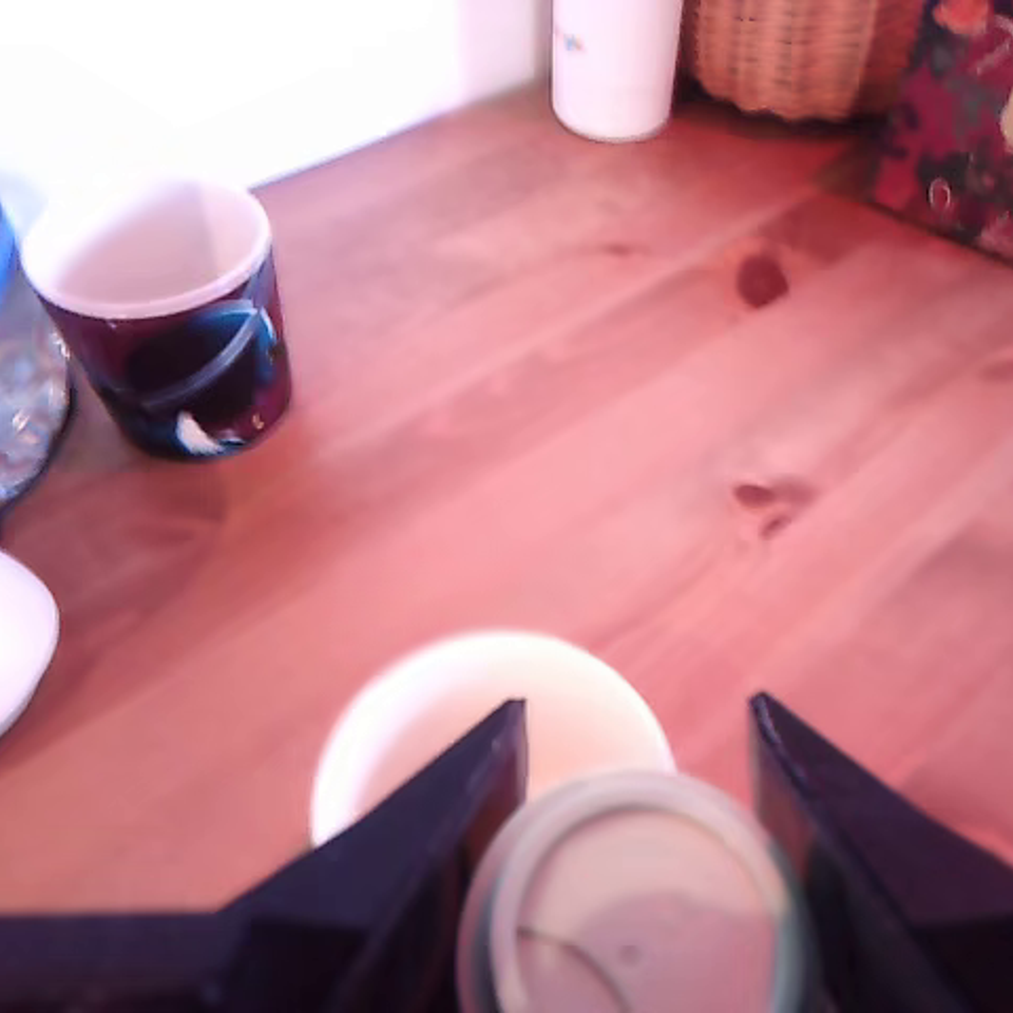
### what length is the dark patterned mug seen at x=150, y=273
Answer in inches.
Probably 4.0 inches.

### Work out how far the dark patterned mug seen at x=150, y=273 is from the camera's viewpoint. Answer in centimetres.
Roughly 36.7 centimetres.

